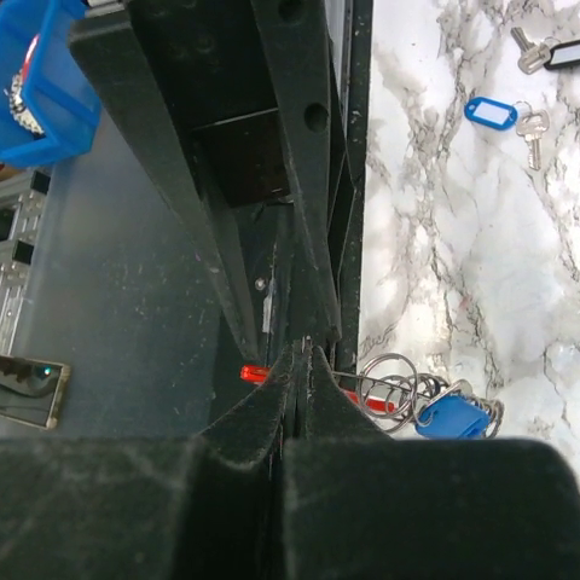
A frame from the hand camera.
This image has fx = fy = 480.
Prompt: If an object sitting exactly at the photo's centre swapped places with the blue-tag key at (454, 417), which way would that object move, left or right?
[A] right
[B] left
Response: A

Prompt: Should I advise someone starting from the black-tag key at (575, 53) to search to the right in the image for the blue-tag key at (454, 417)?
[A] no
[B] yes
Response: A

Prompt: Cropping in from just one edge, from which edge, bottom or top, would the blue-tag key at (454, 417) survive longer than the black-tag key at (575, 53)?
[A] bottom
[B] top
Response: B

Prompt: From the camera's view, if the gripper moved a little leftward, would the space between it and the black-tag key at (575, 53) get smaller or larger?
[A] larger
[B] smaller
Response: A

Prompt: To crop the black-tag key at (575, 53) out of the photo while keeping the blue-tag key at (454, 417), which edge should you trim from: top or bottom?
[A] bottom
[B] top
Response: B

